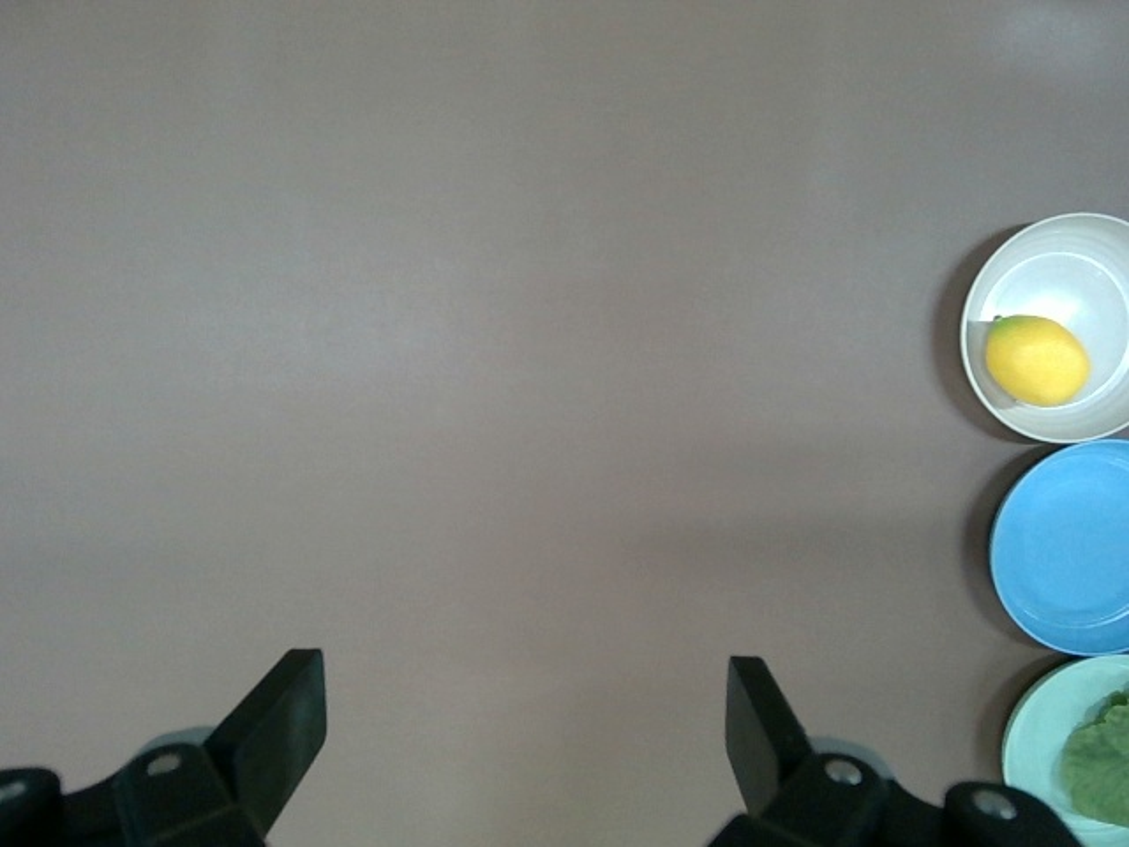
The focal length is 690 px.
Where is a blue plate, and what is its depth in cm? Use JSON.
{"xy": [1061, 533], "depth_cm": 59.2}
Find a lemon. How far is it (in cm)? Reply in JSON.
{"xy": [1036, 360], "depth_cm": 55.9}
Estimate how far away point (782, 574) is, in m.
0.597
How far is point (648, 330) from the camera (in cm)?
57.8
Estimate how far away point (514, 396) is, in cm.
58.0
